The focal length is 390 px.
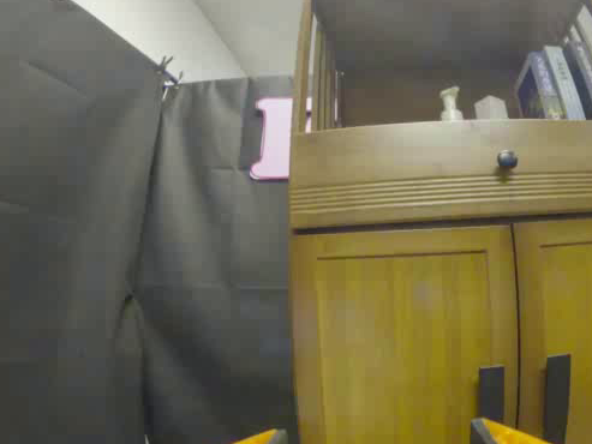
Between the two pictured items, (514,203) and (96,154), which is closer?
(514,203)

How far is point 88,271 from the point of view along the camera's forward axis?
987 millimetres

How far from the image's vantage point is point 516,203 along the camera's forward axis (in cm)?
38.9

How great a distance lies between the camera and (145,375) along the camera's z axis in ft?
3.73

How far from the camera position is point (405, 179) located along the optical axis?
442 mm

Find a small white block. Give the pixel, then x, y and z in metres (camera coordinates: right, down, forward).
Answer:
[490, 107], at (0.347, -0.247, 0.613)

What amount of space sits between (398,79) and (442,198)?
635 mm

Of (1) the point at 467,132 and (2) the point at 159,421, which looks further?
(2) the point at 159,421

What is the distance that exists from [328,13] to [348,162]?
546mm

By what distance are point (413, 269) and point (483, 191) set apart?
0.13 m

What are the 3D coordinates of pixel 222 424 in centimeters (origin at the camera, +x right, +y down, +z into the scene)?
(-28.3, 76.2, 112.4)

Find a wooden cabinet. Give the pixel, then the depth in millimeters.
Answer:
(489, 282), 384 millimeters

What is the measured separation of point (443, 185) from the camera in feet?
1.39

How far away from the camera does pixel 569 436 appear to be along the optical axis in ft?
0.96

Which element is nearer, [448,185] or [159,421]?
[448,185]

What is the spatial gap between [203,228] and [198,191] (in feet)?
0.46

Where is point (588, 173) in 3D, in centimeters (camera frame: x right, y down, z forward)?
(34.6, -7.2, 36.0)

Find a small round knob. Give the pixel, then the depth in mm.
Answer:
(506, 157), 398 mm

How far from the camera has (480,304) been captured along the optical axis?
38.2cm

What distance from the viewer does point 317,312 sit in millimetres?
428
